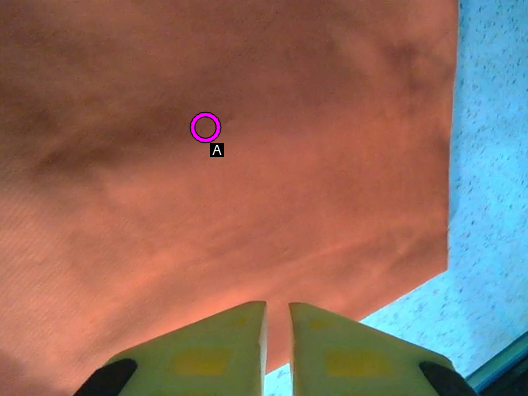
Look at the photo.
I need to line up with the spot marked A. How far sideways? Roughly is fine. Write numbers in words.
three centimetres left
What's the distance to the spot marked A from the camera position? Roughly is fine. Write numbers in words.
fifteen centimetres
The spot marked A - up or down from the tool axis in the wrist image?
up
